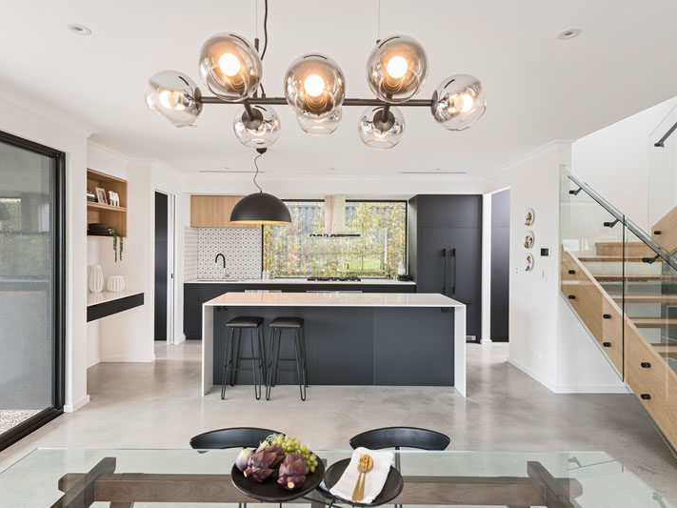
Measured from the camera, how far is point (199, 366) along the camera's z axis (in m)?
5.34

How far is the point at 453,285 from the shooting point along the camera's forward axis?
22.5 feet

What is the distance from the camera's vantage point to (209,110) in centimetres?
356

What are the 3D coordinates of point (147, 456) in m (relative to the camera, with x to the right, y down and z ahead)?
(-0.74, 0.78, 1.59)

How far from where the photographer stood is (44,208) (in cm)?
362

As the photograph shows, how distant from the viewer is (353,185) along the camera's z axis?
687cm

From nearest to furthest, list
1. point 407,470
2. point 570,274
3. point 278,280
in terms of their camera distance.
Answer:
point 407,470 → point 570,274 → point 278,280

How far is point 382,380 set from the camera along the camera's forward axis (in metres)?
4.71

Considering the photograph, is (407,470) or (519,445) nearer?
(407,470)

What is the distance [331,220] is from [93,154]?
3.77m

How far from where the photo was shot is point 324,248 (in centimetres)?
770

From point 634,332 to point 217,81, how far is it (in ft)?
11.8

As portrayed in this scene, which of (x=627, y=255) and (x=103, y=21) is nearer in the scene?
(x=103, y=21)

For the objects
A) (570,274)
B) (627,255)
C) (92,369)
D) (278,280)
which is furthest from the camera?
(278,280)

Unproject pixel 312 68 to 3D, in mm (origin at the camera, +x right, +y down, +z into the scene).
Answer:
(-75, -537, 1187)

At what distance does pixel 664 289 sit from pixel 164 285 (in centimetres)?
629

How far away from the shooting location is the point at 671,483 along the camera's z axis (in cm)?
273

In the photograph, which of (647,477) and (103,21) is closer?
(103,21)

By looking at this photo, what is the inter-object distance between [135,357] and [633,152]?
694 cm

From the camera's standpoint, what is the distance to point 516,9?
202cm

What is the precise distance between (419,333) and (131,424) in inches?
119

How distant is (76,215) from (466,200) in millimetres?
5559

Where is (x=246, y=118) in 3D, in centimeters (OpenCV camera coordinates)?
(-38, -56, 170)
